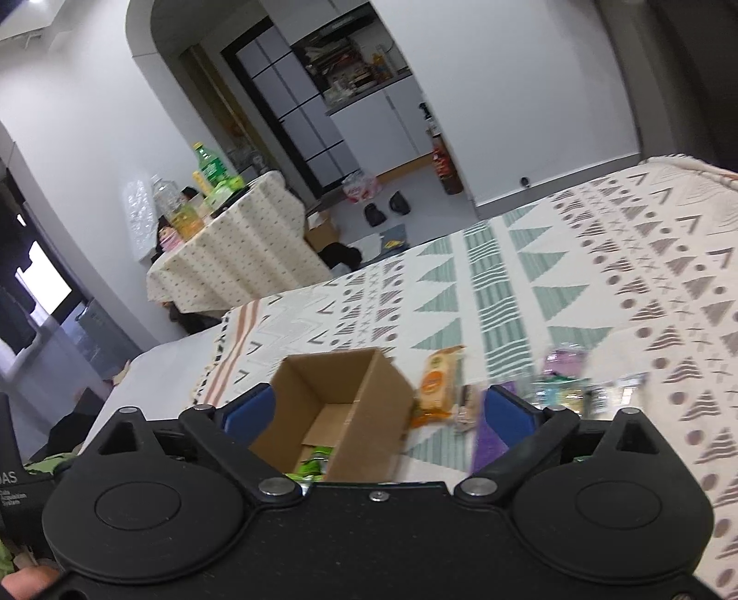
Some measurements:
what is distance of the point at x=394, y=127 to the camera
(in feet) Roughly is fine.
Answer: 8
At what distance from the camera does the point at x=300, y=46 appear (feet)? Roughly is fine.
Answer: 8
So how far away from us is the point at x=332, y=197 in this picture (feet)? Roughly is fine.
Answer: 10
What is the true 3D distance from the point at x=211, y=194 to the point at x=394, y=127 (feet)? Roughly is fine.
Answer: 6
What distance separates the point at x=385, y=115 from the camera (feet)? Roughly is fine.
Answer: 8
